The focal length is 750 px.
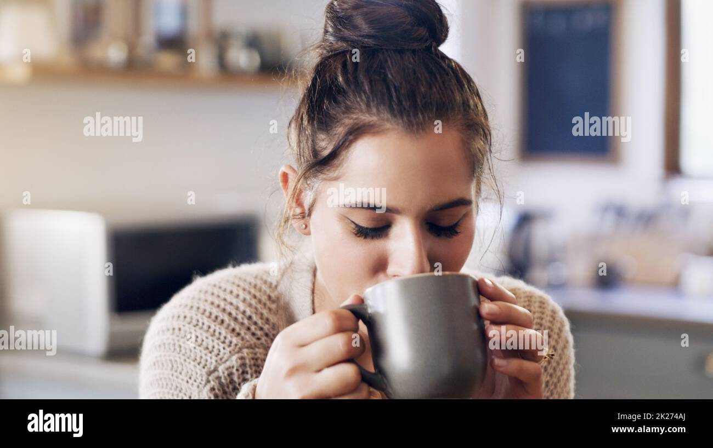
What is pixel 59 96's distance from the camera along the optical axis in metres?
1.83

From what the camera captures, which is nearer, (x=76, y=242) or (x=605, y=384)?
(x=76, y=242)

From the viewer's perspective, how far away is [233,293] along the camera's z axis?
718 millimetres

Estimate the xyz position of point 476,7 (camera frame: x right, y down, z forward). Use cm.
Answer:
(36, -66, 228)

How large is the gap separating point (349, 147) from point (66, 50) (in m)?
1.42

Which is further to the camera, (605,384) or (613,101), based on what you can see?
(613,101)

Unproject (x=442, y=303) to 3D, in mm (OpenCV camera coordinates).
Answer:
(55, 51, 481)

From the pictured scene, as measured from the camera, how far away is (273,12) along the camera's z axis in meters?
2.11

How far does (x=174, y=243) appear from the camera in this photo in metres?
1.52

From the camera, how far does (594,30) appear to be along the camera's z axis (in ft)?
7.64

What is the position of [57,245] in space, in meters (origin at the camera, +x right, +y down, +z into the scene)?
(-0.55, 0.04, 1.39)

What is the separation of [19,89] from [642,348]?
1600 mm

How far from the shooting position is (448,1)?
72 cm

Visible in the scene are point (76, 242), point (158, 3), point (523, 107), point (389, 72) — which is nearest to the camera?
point (389, 72)

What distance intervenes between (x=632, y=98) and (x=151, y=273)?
151cm

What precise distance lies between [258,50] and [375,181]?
1.60 metres

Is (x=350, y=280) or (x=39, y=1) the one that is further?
(x=39, y=1)

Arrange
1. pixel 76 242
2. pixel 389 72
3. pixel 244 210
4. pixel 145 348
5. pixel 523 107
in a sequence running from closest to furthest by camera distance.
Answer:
1. pixel 389 72
2. pixel 145 348
3. pixel 76 242
4. pixel 244 210
5. pixel 523 107

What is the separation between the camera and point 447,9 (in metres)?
0.68

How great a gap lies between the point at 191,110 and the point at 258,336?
1.46 meters

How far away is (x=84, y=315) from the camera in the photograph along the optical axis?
1.36 meters

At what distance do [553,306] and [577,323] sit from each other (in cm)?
114

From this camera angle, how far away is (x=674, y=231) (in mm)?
2107
